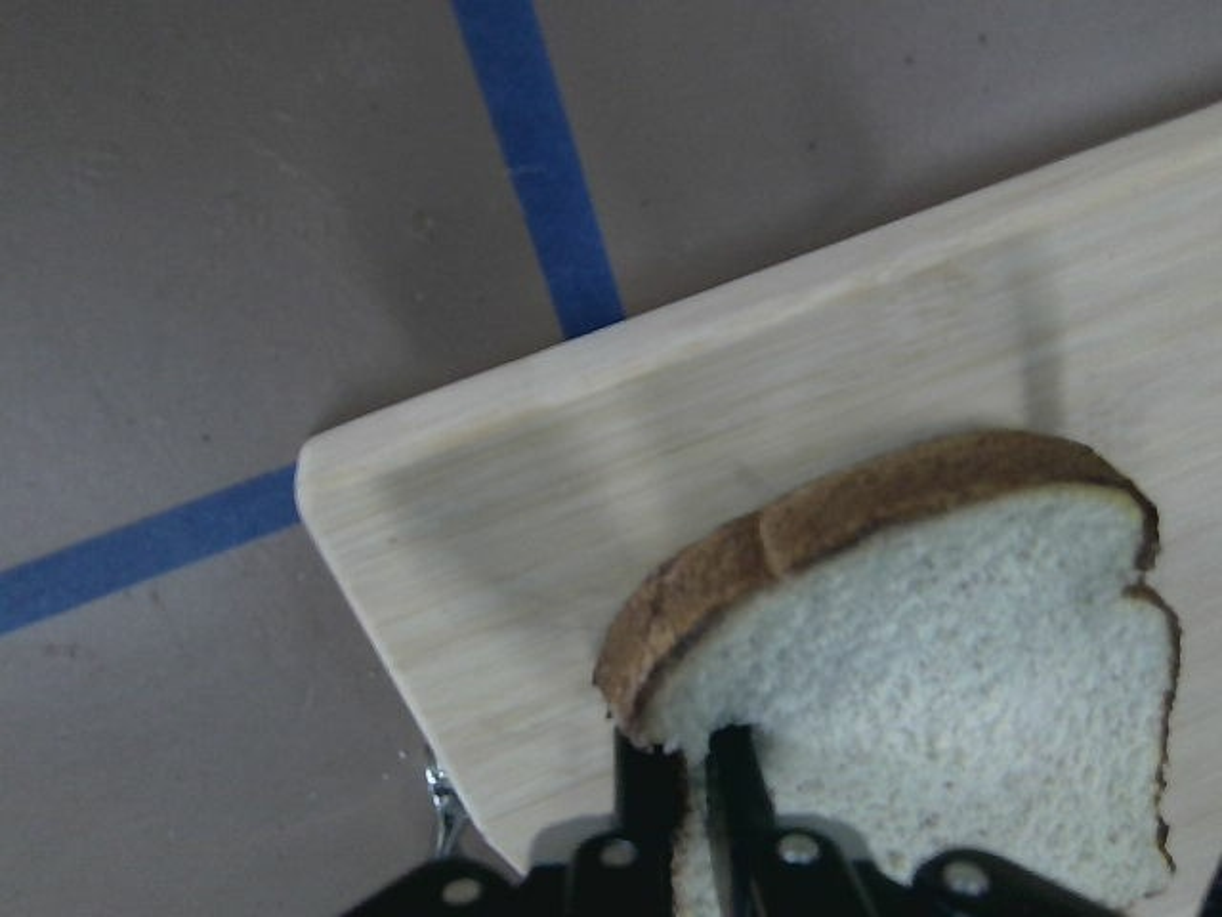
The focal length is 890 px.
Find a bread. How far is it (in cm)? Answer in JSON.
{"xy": [940, 639], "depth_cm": 14.2}
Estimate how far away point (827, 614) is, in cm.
13.5
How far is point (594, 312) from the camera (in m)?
0.14
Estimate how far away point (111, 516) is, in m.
0.13
